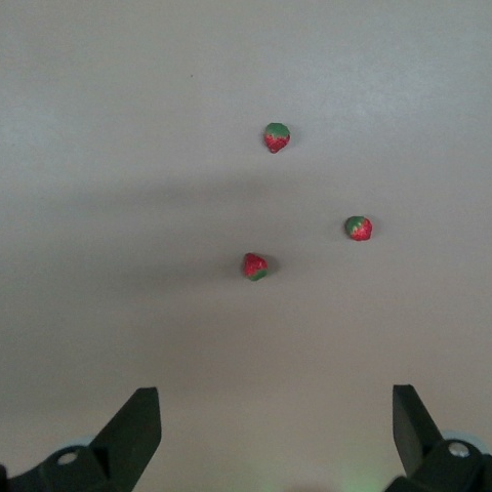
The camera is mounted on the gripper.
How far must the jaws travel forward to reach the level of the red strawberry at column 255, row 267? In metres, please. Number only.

0.369

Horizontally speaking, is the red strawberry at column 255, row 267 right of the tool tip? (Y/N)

N

